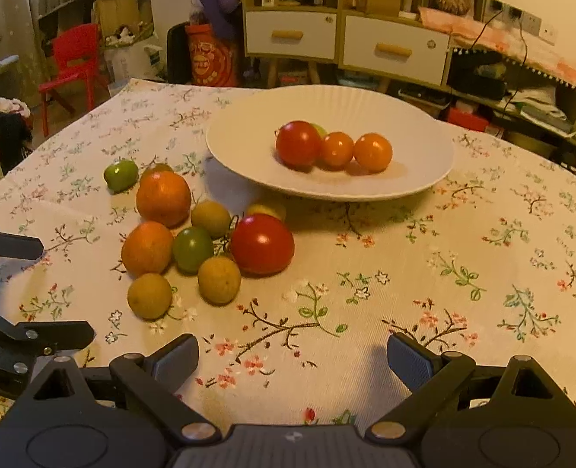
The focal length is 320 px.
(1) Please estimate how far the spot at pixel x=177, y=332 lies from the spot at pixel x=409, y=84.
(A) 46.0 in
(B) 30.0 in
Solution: A
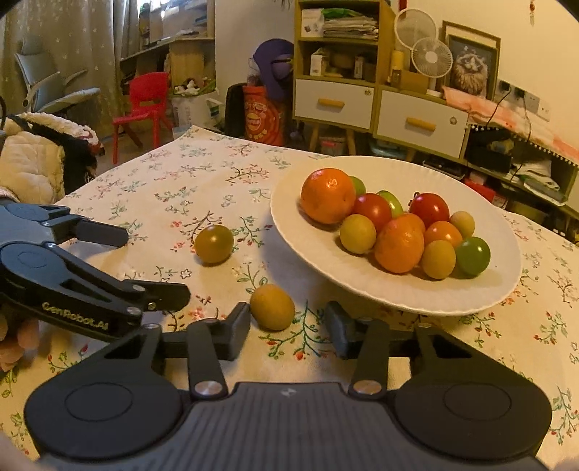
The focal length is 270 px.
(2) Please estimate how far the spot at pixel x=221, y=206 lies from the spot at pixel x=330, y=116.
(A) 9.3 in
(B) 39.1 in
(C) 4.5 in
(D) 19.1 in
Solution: B
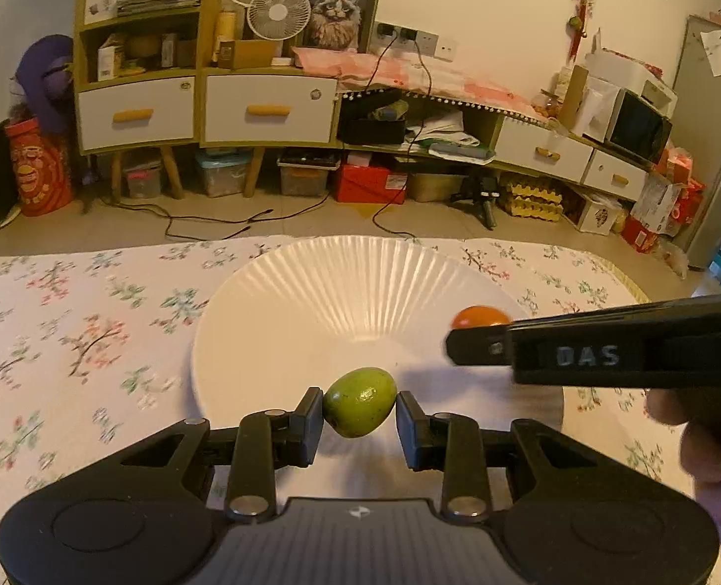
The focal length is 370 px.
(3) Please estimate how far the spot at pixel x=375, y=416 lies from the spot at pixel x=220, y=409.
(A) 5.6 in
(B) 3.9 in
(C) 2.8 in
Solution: C
